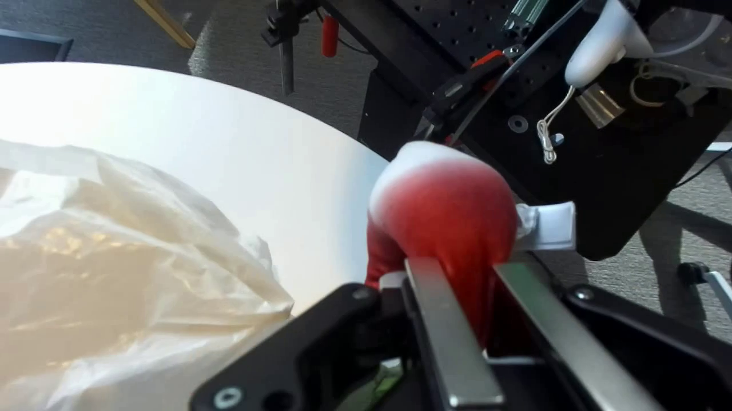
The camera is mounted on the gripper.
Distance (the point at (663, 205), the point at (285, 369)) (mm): 1620
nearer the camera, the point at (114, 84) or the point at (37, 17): point at (114, 84)
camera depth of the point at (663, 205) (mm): 1373
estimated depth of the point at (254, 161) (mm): 419
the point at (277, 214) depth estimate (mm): 403
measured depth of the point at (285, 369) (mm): 85
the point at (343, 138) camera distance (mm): 437
